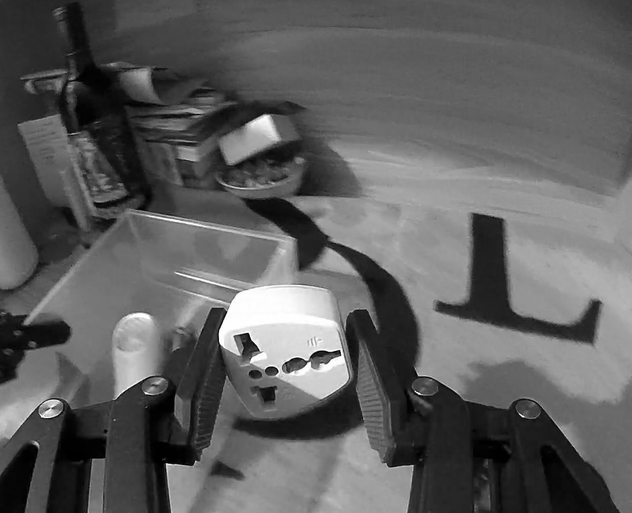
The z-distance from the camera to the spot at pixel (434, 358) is 10in.
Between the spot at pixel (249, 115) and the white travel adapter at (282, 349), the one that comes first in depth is the white travel adapter at (282, 349).
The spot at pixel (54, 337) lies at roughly 8in from the camera.
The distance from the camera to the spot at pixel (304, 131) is 17in.
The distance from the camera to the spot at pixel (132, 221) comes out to 11in.
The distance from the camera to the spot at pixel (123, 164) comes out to 13in.
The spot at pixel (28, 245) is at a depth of 14in.
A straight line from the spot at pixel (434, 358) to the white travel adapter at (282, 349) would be 8in long.
